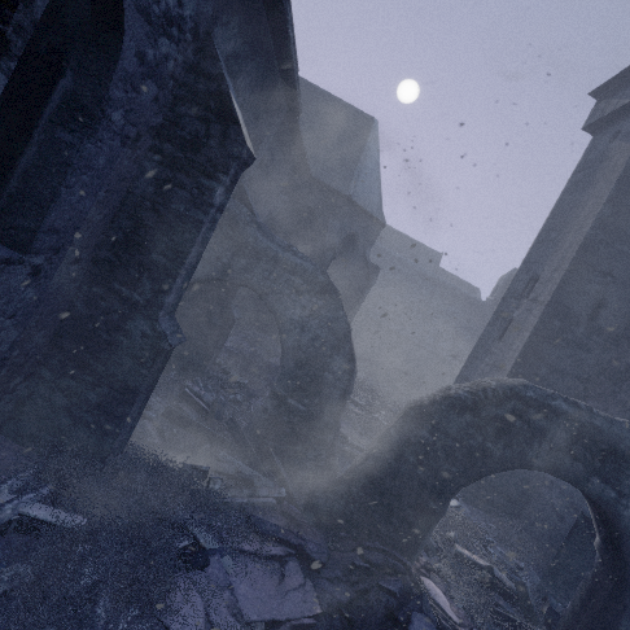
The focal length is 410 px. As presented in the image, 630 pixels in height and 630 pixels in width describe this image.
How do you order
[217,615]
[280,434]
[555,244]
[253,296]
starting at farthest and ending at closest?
[253,296] > [555,244] > [280,434] > [217,615]

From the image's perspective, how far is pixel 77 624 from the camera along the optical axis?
3.77 m

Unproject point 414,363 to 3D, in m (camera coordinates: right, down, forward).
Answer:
(7.85, 3.74, 33.10)

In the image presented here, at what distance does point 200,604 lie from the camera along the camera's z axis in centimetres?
454

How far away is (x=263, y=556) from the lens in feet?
19.0

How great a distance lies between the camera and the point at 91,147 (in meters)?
4.30

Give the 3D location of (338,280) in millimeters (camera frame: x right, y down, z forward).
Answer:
(1154, -1704, 19845)

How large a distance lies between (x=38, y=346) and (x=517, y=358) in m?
12.1

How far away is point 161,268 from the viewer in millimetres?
5448

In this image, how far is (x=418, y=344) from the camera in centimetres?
3277

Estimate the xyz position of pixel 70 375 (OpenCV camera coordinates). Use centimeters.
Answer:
(-326, 79, 563)

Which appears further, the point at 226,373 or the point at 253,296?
the point at 253,296

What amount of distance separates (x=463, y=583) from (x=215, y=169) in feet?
27.9

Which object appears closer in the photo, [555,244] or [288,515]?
[288,515]

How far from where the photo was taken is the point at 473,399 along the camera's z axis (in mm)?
6708

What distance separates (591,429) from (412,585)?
3.68m

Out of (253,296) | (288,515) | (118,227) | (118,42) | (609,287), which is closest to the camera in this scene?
(118,42)

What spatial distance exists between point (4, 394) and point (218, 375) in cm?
585

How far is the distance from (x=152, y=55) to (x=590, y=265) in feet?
42.5

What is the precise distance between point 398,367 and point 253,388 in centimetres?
2317

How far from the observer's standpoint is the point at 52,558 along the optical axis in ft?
14.0

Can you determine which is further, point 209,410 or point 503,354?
point 503,354

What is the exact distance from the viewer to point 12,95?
359 cm
